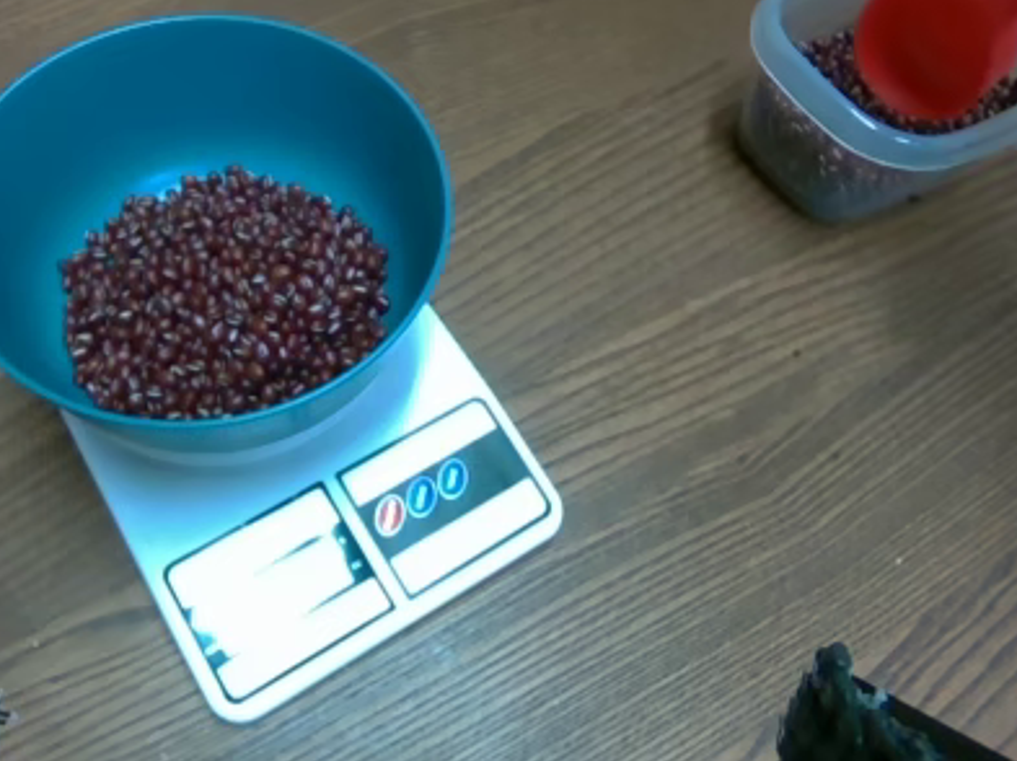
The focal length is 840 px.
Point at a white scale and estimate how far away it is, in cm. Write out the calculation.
Position in the image: (314, 537)
Endpoints: (143, 577), (488, 388)
Span in the image = √((488 − 143)² + (577 − 388)²) = 393 px
True span ≈ 15.1 cm
Depth = focal length × true span ÷ span in the image = 840 × 15.1 ÷ 393 = 32.3 cm
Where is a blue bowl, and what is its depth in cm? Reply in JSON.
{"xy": [177, 97], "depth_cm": 33.1}
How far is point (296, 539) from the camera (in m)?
0.314
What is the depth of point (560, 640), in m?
0.324
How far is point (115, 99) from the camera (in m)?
0.322
